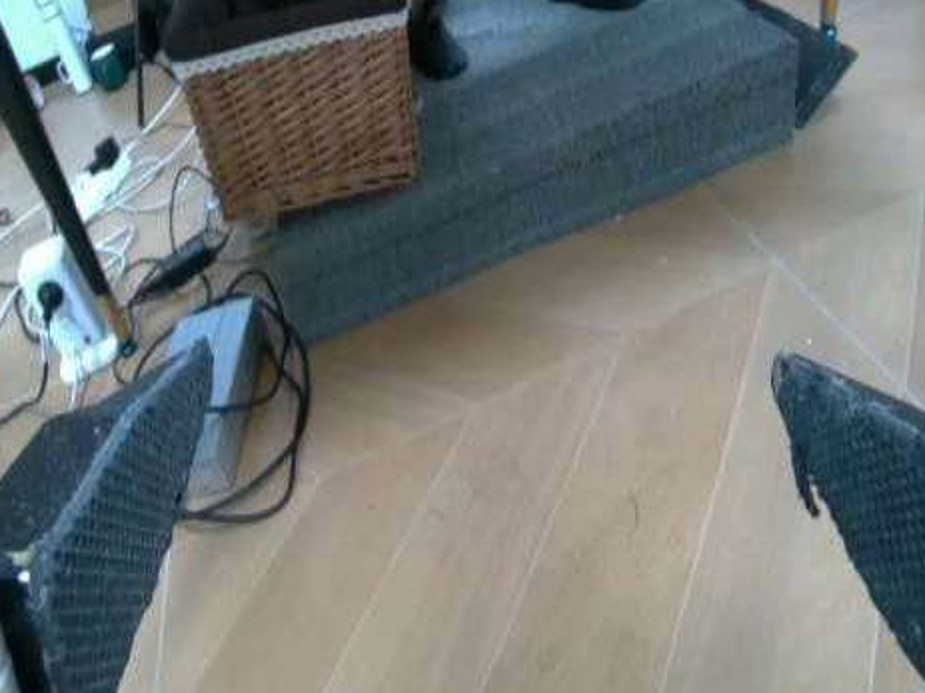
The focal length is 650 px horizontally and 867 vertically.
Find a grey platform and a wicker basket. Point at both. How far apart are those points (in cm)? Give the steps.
Grey platform: pixel (580, 118), depth ≈ 91.4 cm
Wicker basket: pixel (304, 120), depth ≈ 86.2 cm
Difference across the image ≈ 38.1 cm
Depth difference = 91.4 − 86.2 = 5.2 cm
Distance = √(difference across the image² + depth difference²) = √(38.1² + 5.2²) = 38.5 cm
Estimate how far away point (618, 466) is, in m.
0.68
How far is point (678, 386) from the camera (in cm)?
72.4
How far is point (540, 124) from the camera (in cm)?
93.4
